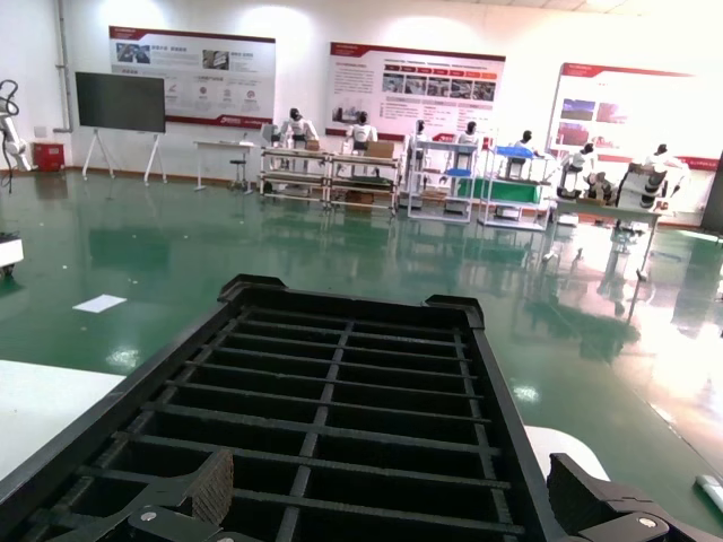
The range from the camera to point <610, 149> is 6.70 metres.
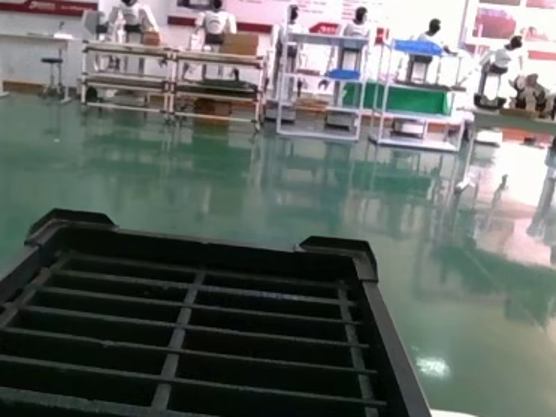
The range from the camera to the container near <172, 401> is 0.38 metres.
